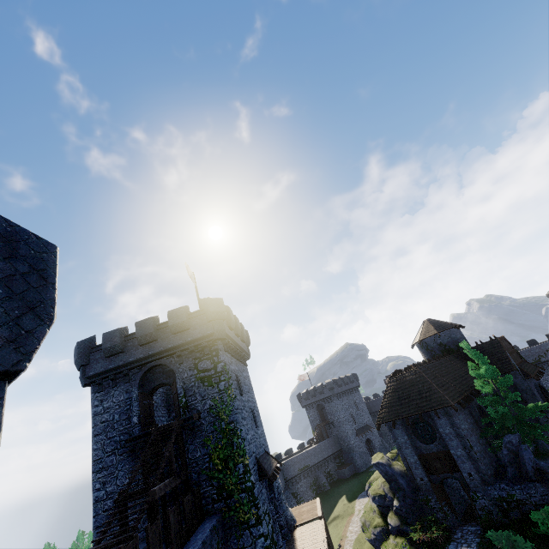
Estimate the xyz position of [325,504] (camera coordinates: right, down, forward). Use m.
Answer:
(8.16, 36.81, 43.88)

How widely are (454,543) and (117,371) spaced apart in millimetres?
25936

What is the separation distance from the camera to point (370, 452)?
5944cm

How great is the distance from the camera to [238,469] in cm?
1678

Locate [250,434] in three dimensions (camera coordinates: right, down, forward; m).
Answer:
(-1.73, 11.74, 20.14)

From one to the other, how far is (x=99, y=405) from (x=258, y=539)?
43.7ft

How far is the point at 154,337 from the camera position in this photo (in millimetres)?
20234

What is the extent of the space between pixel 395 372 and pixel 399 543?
12.4 metres

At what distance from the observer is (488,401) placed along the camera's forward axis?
2100 cm

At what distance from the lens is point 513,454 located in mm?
18562

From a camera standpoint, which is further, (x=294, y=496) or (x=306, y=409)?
(x=306, y=409)

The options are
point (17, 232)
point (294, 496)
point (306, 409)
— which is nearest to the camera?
point (17, 232)

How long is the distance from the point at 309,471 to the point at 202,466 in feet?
141

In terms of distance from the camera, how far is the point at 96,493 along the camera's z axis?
671 inches

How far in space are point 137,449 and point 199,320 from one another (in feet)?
29.5

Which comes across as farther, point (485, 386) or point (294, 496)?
point (294, 496)

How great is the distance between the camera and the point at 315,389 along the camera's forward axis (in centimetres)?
6347

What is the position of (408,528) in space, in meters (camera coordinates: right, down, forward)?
(9.66, 18.30, 19.75)

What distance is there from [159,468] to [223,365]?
7.12 metres

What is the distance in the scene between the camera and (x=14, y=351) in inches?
115

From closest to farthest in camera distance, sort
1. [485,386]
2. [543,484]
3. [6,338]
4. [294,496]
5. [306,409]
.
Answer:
[6,338], [543,484], [485,386], [294,496], [306,409]

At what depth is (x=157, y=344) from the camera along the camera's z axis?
20.3 metres

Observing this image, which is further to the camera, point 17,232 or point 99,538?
point 99,538
